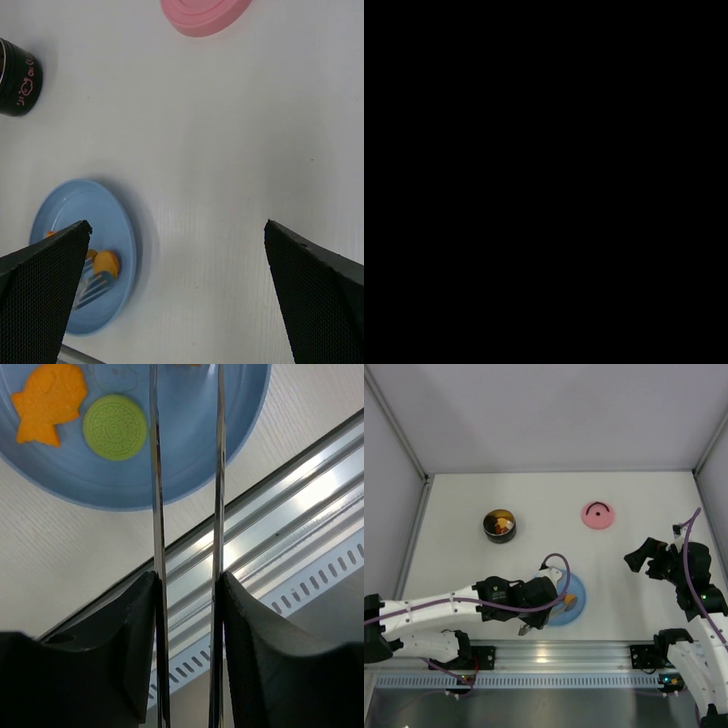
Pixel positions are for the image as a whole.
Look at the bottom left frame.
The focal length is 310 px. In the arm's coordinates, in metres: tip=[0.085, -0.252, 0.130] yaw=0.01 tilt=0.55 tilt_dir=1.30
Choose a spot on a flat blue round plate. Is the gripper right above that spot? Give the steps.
Flat blue round plate: pixel (85, 475)
Going straight down, the gripper lands at: (165, 515)
Offset right in the picture ≈ -0.060 m
Offset up in the picture ≈ 0.036 m
Picture right, in the arm's axes = (cos(yaw), sin(yaw)) = (cos(0.01), sin(0.01)) = (1.000, 0.010)
Picture up, in the arm's axes = (-sin(yaw), cos(yaw)) = (-0.010, 1.000)
Move = offset right * picture right + offset up * picture up = -0.060 * (1.000, 0.010) + 0.036 * (-0.010, 1.000) = (-0.060, 0.035) m
Goal = tip + move = (0.085, -0.252) + (-0.060, 0.035) = (0.025, -0.217) m
Length of the move = sqrt((-0.060)^2 + 0.035^2) = 0.069 m
Lined up (within 0.02 m)? 0.069 >= 0.02, so no
